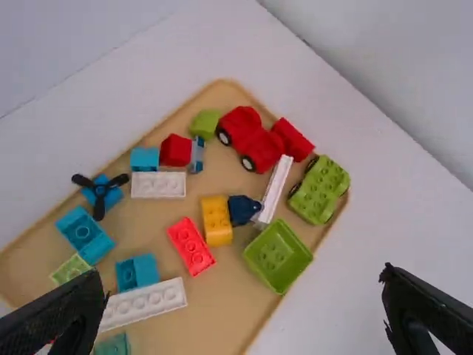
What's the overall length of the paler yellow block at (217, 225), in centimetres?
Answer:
6.1 cm
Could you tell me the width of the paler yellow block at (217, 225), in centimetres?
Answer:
3.1 cm
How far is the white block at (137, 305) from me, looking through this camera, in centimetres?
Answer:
30.4 cm
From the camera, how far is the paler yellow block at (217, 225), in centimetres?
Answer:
34.8 cm
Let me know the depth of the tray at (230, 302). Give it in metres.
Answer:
0.342 m
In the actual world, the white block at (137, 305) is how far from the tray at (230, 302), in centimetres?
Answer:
10.6 cm
